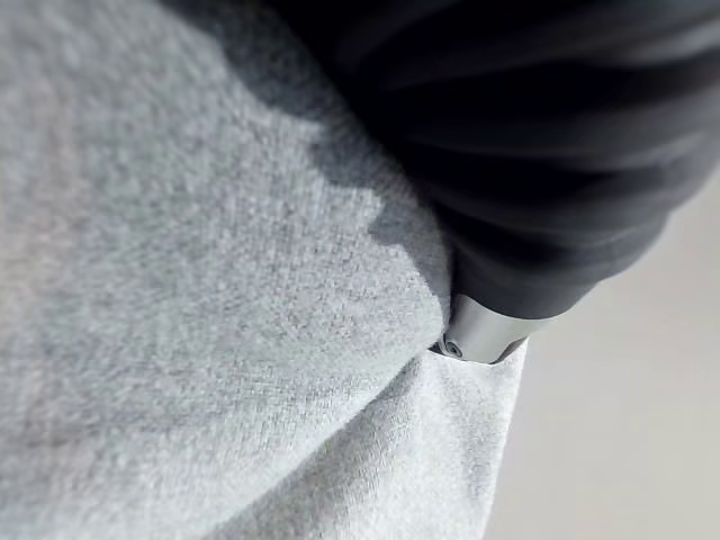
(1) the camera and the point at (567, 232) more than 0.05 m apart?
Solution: yes
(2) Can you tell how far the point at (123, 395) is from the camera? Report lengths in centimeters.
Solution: ~6.2 cm
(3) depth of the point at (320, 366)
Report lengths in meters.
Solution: ~0.077 m
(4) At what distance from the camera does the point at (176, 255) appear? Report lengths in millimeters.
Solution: ~65 mm
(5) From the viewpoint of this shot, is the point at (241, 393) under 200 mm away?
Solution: yes
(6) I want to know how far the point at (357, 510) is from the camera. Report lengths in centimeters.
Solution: ~8.4 cm
